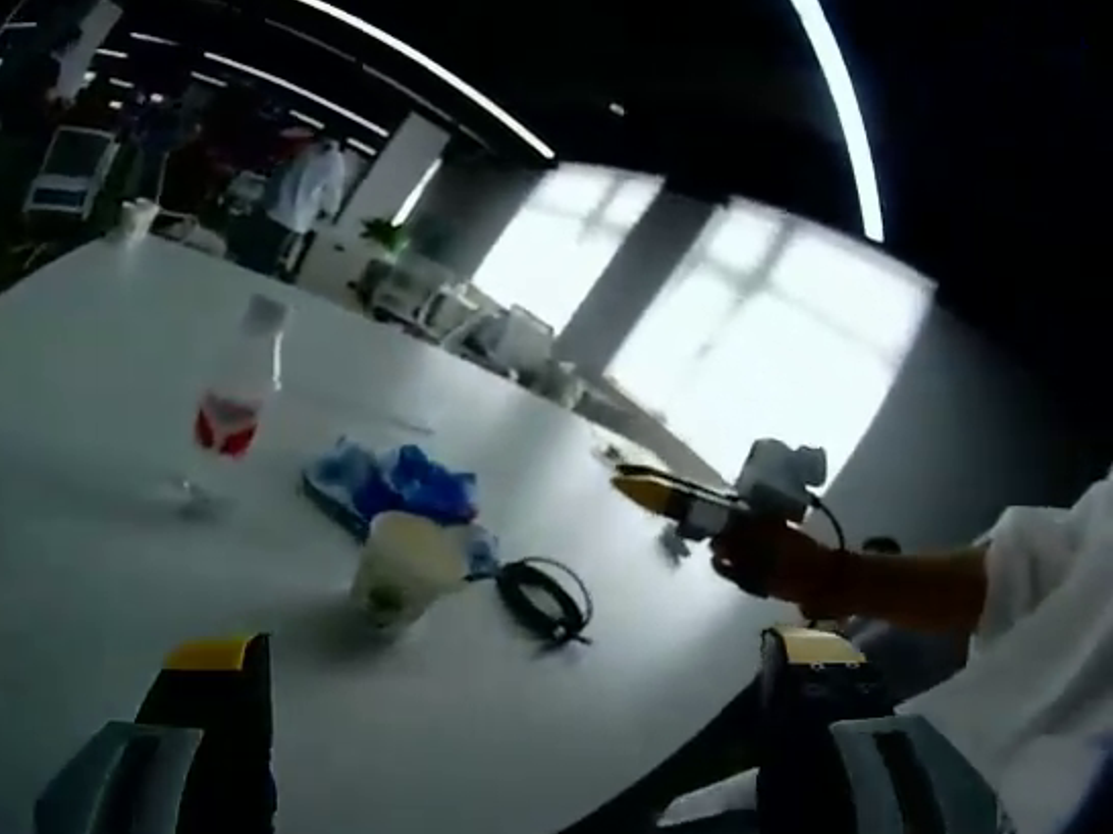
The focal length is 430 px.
The paper cup @ (x=412, y=561) has a width of 2.5 inches.
From the lens, the paper cup @ (x=412, y=561) is about 11.1 inches away.
